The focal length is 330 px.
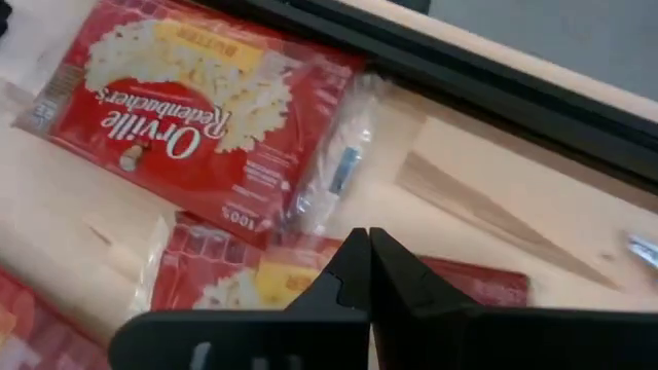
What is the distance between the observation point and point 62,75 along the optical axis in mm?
187

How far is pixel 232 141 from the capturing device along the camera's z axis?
16.0cm

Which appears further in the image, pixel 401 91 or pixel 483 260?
pixel 401 91

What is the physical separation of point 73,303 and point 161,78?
12.1 cm

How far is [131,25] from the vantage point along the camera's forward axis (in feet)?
0.61

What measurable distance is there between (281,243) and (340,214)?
32 millimetres

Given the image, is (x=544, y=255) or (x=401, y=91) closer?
(x=544, y=255)

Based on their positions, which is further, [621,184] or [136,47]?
[136,47]

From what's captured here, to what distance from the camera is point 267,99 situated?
6.58 inches

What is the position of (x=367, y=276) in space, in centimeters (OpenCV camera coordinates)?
(0.8, 1.9, 7.1)

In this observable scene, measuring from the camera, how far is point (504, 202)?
15.6 cm

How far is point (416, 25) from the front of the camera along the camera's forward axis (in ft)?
0.57

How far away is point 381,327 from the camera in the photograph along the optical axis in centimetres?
7.8

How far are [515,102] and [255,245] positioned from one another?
0.14 metres

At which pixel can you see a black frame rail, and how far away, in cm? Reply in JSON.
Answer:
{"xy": [494, 93], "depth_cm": 15.8}

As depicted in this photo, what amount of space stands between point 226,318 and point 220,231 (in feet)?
0.41

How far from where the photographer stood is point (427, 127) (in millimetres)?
169

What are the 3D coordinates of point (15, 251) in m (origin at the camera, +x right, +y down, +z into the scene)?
(-0.164, 0.034, 0.172)
